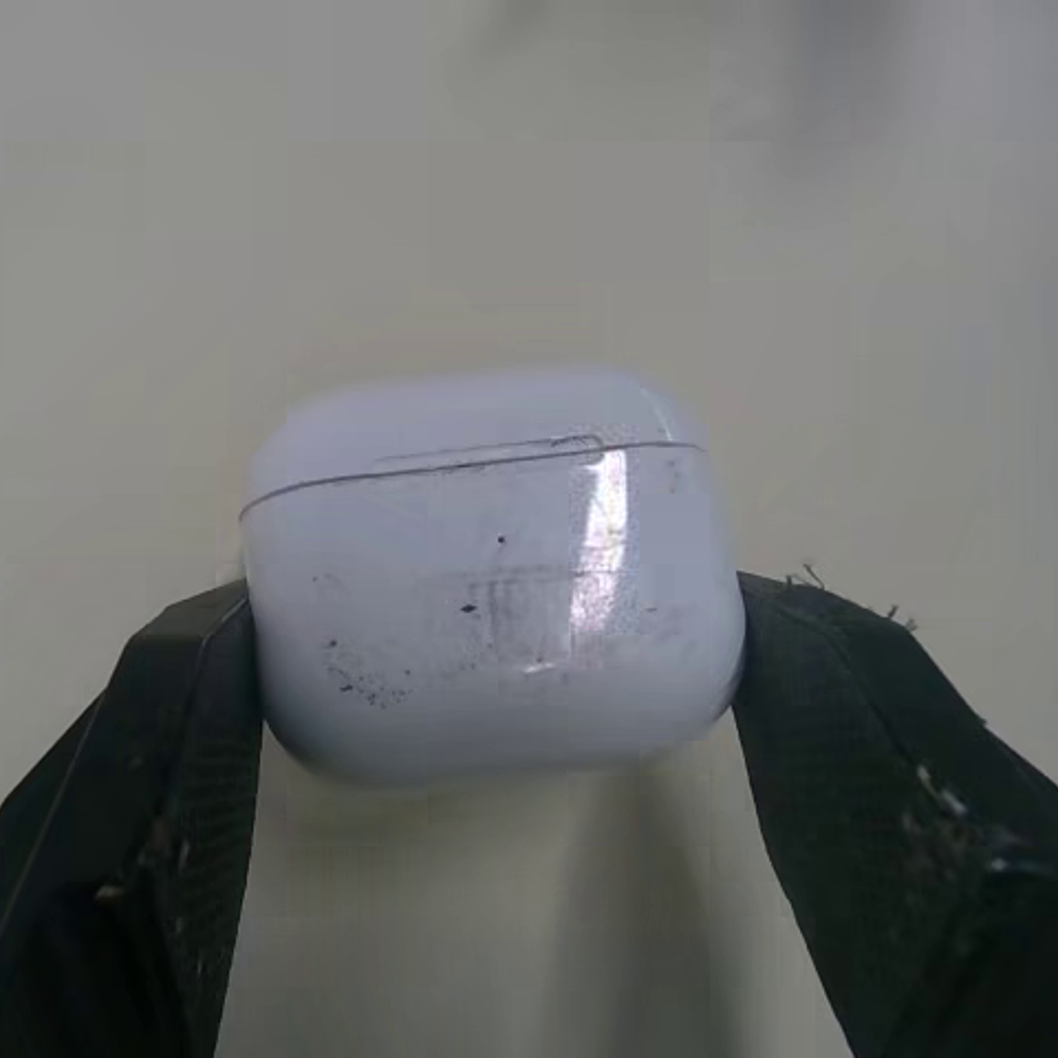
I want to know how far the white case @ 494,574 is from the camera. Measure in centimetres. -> 8.2
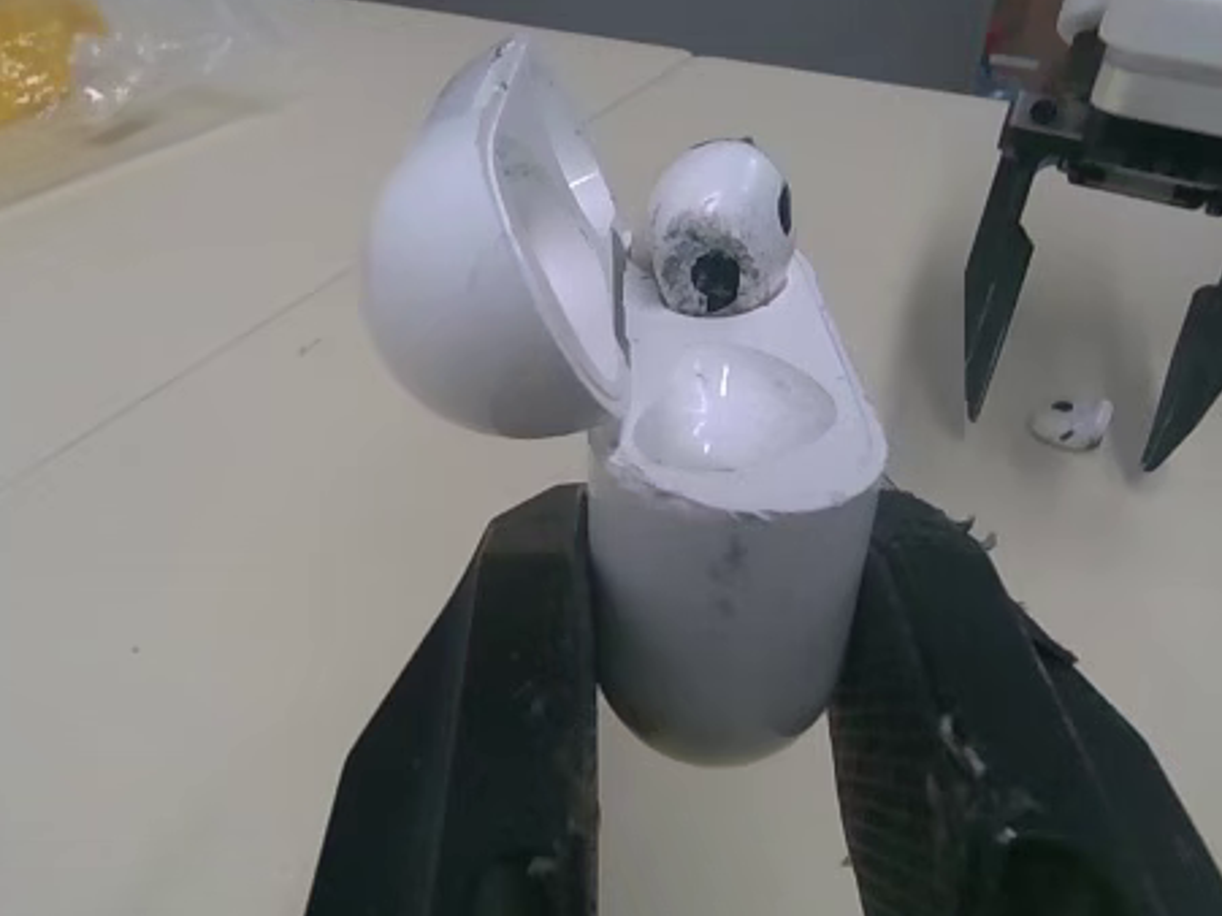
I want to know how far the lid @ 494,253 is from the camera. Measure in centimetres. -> 6.9
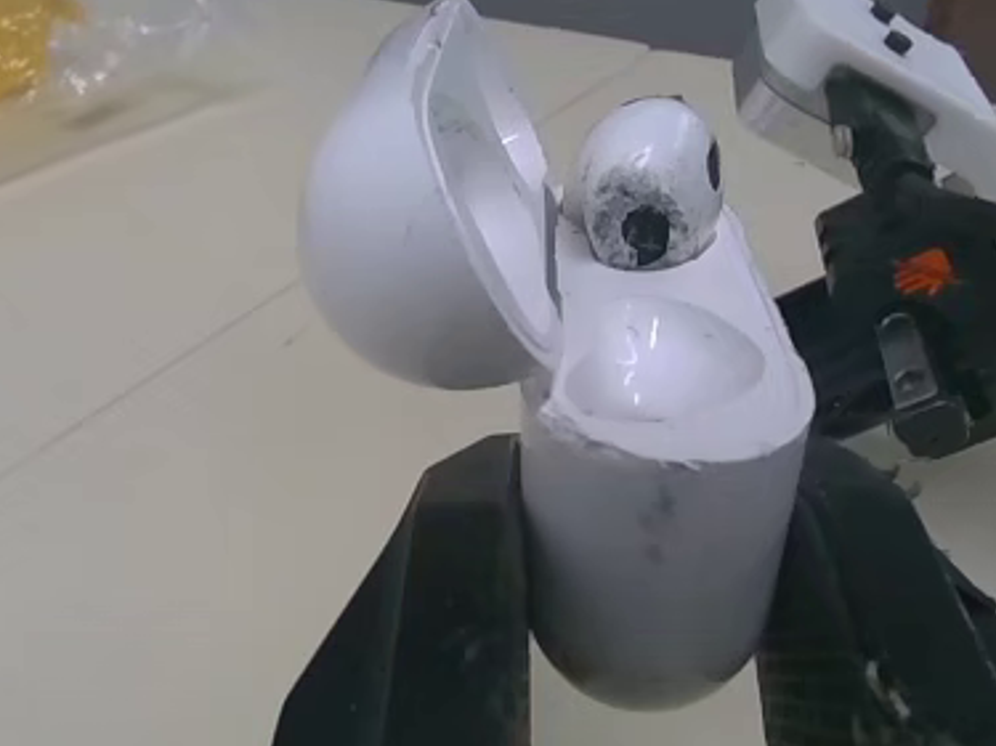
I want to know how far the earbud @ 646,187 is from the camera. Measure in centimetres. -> 7.8
